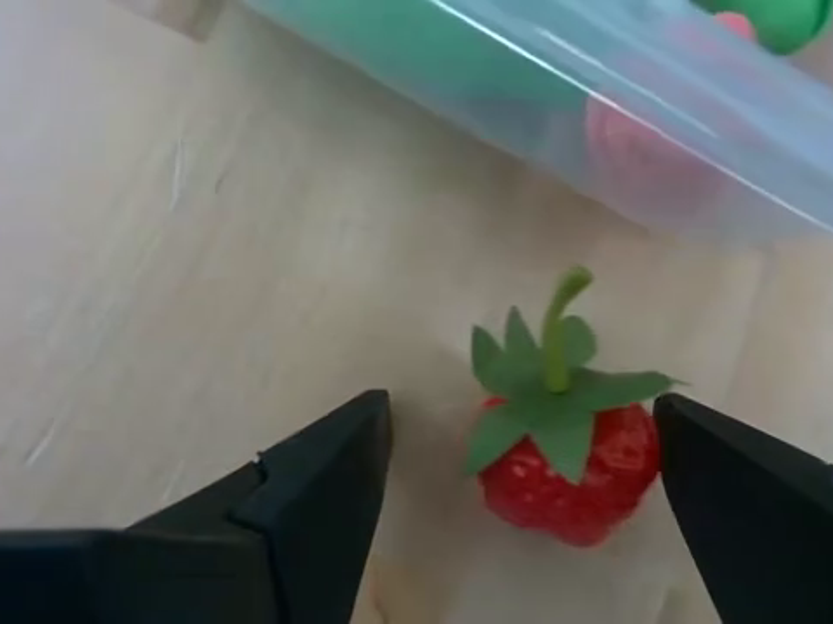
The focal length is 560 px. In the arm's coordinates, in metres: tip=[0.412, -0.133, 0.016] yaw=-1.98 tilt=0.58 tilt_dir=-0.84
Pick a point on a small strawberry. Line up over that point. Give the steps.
Small strawberry: at (564, 449)
Going straight down, the gripper lands at: (523, 415)
Error right in the image ≈ 0.003 m
Error up in the image ≈ -0.006 m
Image right, in the arm's axes = (cos(yaw), sin(yaw)) = (cos(-1.98), sin(-1.98)) = (-0.398, -0.917)
Image up, in the arm's axes = (-sin(yaw), cos(yaw)) = (0.917, -0.398)
Move = error right × image right + error up × image up = 0.003 × (-0.398, -0.917) + (-0.006) × (0.917, -0.398) = (-0.007, 0.000) m
New position = tip + move = (0.412, -0.133) + (-0.007, 0.000) = (0.405, -0.133) m
Distance to move = √((-0.007)² + 0.000²) = 0.007 m
Already lined up (within 0.02 m)? 0.007 < 0.02, so yes
